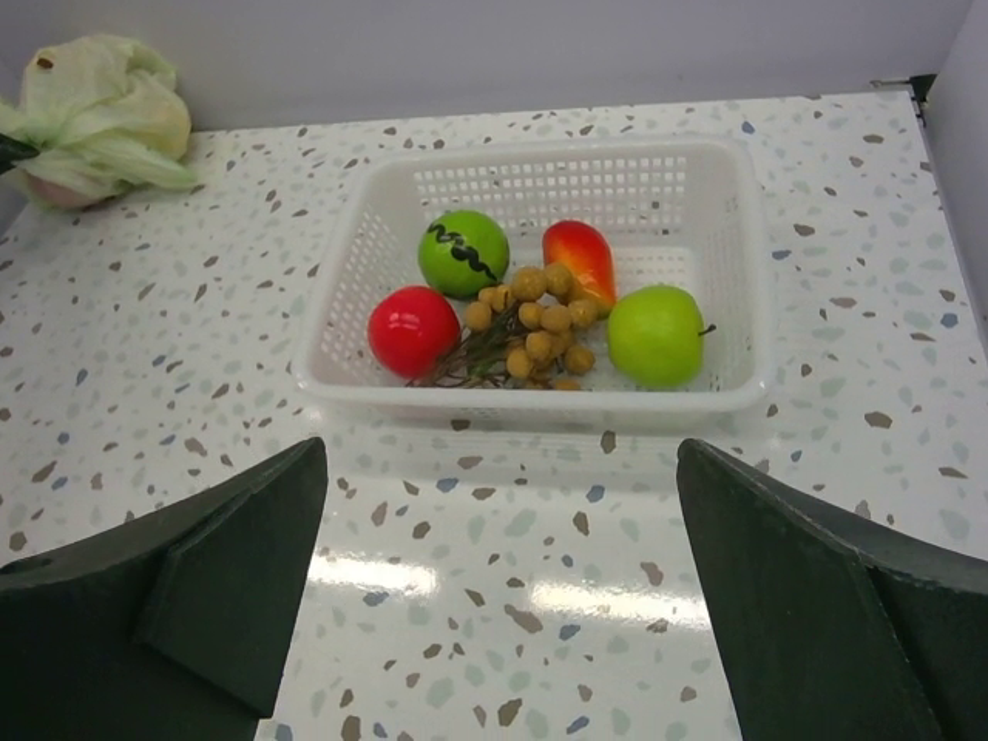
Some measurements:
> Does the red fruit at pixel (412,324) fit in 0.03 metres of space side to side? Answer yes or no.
No
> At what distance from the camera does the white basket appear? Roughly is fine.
That's 0.55 metres.
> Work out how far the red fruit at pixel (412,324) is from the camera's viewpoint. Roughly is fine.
Roughly 0.49 metres.
